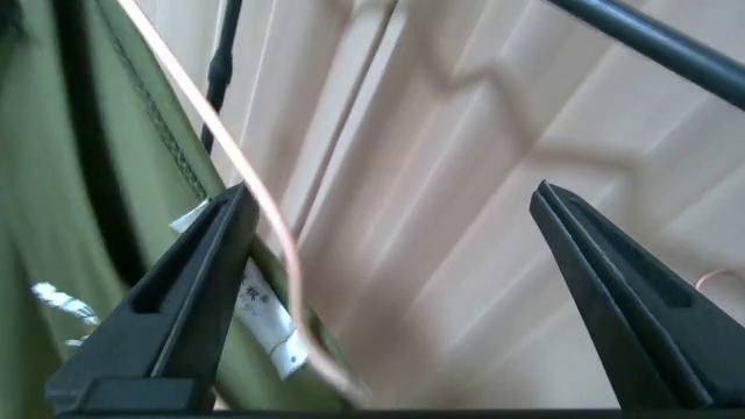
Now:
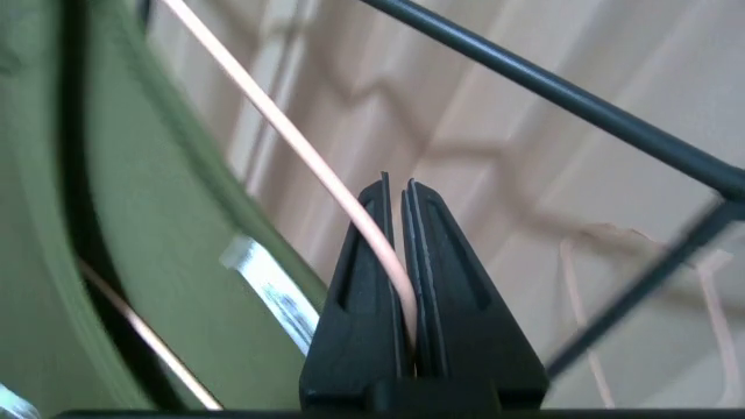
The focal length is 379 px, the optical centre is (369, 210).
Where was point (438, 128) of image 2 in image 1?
[548, 129]
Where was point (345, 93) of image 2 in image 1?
[443, 79]
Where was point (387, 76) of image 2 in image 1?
[499, 61]
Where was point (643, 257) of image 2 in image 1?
out of view
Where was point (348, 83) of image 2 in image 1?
[448, 66]
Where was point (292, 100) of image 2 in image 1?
[383, 82]
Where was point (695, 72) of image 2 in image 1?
out of view
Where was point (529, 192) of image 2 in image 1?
[659, 215]
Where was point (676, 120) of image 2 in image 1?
out of view
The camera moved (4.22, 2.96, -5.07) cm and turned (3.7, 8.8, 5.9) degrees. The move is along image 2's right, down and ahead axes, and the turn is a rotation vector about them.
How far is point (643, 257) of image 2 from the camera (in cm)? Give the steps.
In image 1: out of view, so can't triangulate
Depth ≈ 50.3 cm
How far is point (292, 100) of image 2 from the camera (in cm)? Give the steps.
In image 1: (383, 82)
Lens distortion: small
Corrected for the turn = (383, 82) rotated by (-3.7, -8.8, -5.9) degrees = (313, 110)
Shift in x = 313 - 292 = 21 px
Pixels from centre = 313 - 369 = -56 px
Depth = (focal length * move right - pixels from centre * move ahead) / shift = (379 * 4.22 - (-56) * (-5.07)) / 21 = (1599.38 - 283.92) / 21 = 1315.46 / 21 = 62.6 cm
